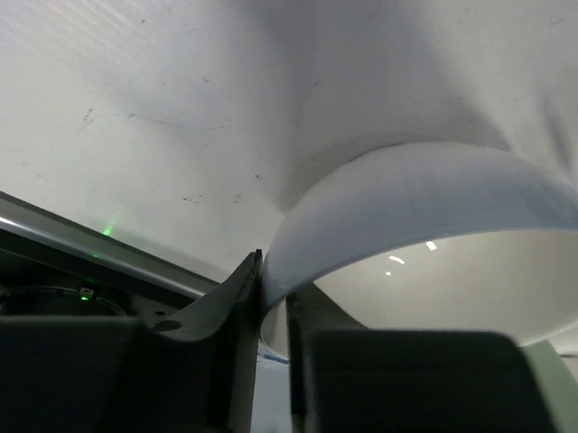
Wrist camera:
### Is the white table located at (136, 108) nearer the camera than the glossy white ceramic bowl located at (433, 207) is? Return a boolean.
false

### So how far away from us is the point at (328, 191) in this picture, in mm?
110 mm

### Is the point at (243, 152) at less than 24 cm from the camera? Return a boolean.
true

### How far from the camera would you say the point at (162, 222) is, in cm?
17.7 cm

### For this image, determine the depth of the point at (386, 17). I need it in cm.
10.2 cm

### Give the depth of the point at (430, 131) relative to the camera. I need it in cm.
13.5 cm

